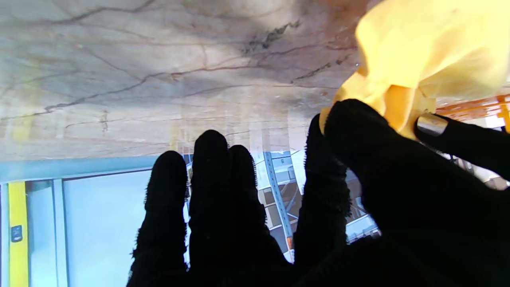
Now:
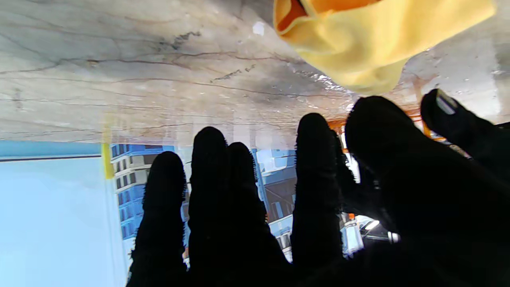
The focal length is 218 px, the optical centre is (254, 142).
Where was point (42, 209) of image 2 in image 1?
[124, 219]
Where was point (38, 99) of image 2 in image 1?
[122, 119]
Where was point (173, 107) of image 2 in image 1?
[243, 115]
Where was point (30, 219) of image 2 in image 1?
[115, 229]
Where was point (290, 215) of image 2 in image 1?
[356, 221]
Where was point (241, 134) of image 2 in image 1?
[304, 136]
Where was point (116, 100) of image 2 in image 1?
[191, 113]
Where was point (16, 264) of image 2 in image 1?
[106, 271]
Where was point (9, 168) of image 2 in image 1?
[96, 183]
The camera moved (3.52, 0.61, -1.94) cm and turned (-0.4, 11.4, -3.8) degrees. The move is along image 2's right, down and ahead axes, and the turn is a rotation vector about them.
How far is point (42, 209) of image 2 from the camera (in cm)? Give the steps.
Match in image 1: (124, 219)
Lens distortion: small
With the camera's turn undone = (124, 219) rotated by (0.4, -11.4, 3.8) degrees = (51, 218)
Shift in x = 51 - 42 = 9 px, too small to triangulate
Depth ≈ 31.7 cm
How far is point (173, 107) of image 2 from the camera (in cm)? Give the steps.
Match in image 1: (243, 115)
Lens distortion: small
With the camera's turn undone = (243, 115) rotated by (0.4, -11.4, 3.8) degrees = (200, 110)
Shift in x = 200 - 173 = 27 px
Pixels from centre = 200 - 254 = -54 px
Depth = (focal length × move right - pixels from centre × move ahead) / shift = (218 × 3.52 - (-54) × (-1.94)) / 27 = (767.36 - 104.76) / 27 = 662.6 / 27 = 24.5 cm
